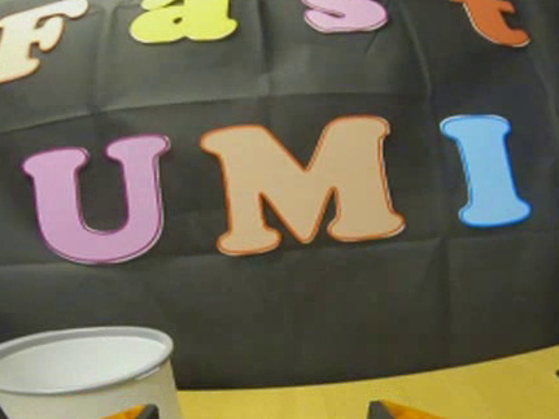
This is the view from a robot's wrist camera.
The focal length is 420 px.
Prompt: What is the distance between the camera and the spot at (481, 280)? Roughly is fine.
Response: Around 65 centimeters.

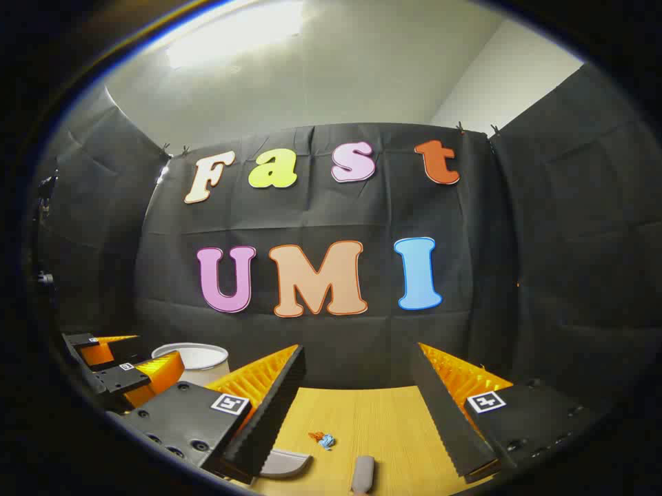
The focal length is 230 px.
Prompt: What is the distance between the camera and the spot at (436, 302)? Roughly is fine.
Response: Around 68 centimeters.

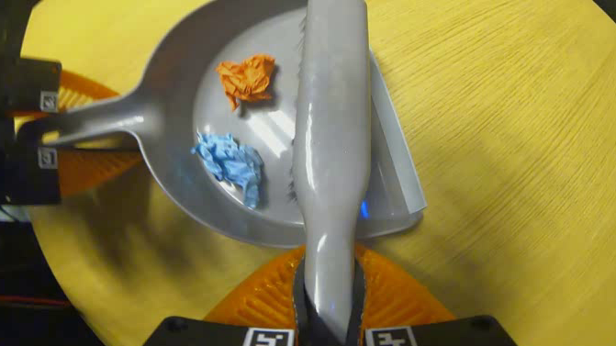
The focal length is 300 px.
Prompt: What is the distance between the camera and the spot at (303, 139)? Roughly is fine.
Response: Around 11 centimeters.

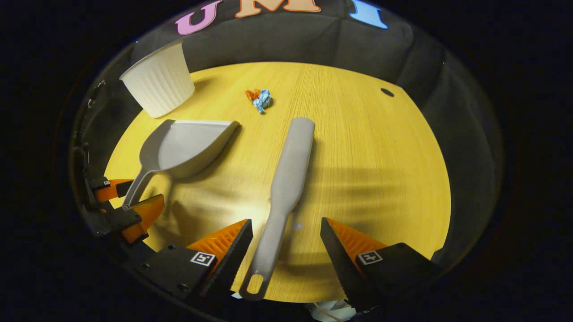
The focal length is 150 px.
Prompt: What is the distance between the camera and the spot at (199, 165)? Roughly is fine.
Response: Around 20 centimeters.

